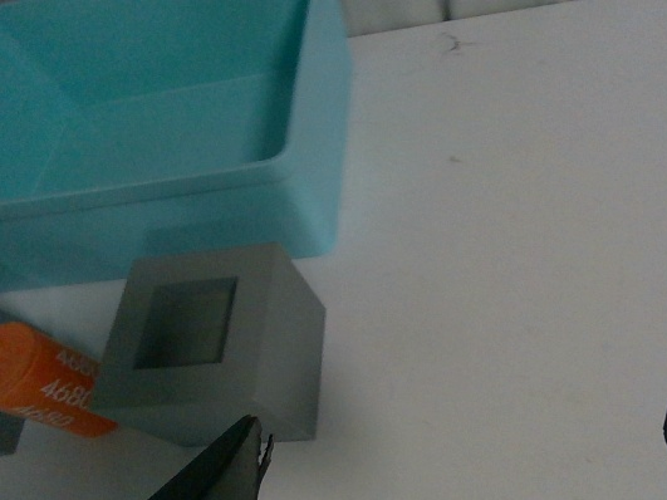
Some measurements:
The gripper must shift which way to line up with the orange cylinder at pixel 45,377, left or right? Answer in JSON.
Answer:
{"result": "left"}
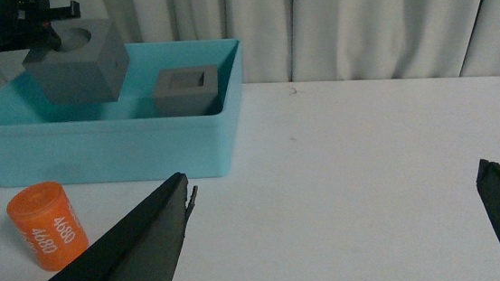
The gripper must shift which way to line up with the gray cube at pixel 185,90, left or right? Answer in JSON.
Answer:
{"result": "left"}
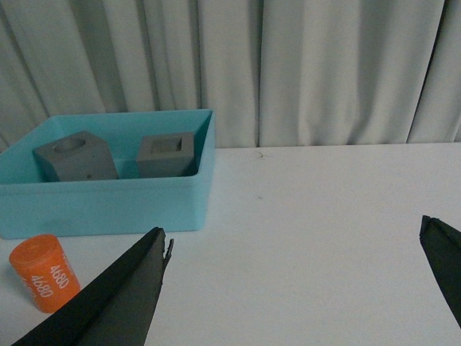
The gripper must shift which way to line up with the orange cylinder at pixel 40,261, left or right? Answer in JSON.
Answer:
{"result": "left"}
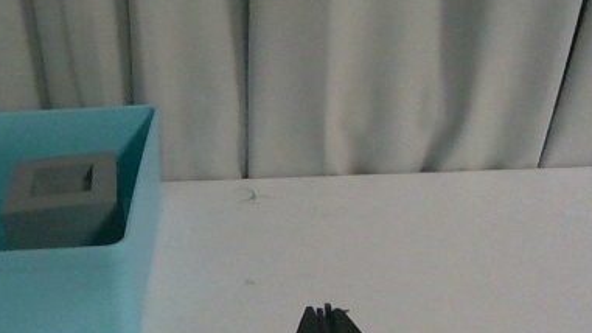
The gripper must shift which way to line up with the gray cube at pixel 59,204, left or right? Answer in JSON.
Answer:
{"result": "left"}
